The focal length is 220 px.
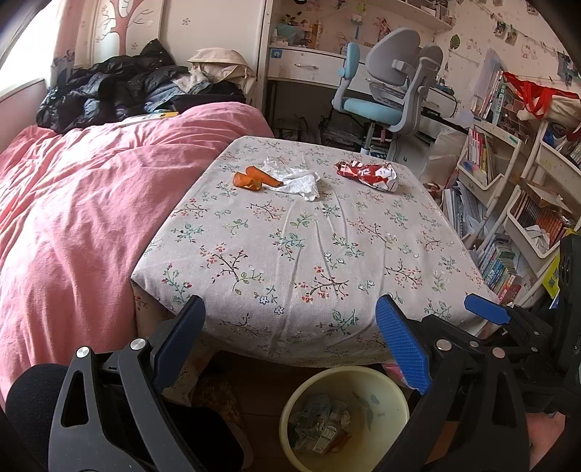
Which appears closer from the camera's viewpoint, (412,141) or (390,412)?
(390,412)

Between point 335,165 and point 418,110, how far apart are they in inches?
25.26

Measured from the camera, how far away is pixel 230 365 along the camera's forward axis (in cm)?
49.6

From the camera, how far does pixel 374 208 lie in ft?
1.219

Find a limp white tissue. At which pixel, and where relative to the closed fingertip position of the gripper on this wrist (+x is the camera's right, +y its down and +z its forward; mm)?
(294,178), offset (10, -139, 264)

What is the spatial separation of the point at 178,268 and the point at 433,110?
1546 millimetres

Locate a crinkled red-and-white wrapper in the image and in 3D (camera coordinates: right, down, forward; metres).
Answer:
(367, 174), at (0.156, -0.123, 0.416)

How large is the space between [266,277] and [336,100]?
966mm

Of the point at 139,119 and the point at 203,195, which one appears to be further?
the point at 139,119

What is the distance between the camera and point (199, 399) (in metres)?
0.378

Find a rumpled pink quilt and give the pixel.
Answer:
[73, 203]

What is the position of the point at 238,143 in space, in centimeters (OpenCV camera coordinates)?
(-12.5, -23.0, 51.2)

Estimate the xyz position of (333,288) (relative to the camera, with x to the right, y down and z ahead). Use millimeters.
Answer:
(47, 55, 229)

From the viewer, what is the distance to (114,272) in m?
0.195

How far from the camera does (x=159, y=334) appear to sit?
7.4 cm

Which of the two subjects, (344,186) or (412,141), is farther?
(412,141)

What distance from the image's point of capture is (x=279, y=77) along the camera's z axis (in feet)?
3.325

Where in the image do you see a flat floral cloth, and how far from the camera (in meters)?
(309, 247), 0.277 meters

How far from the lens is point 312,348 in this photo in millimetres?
241

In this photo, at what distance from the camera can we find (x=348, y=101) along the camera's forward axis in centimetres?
86.3

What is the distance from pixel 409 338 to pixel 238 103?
882 millimetres
